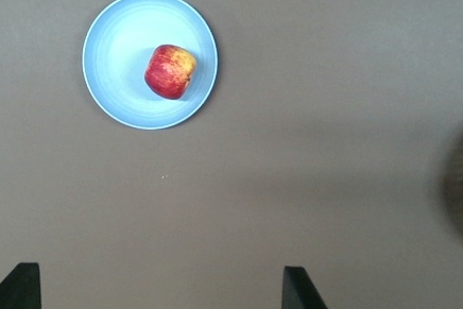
Prompt: Which is narrower when measured in real life, the blue plate at 143,20 or the apple at 171,66?
Response: The apple

Prompt: camera frame: the location of the apple at 171,66 relative to the blue plate at 143,20, as left/right, up/down, forward/back distances? In inches, please.
Response: Right by 1.7 inches, down by 3.1 inches, back by 2.3 inches

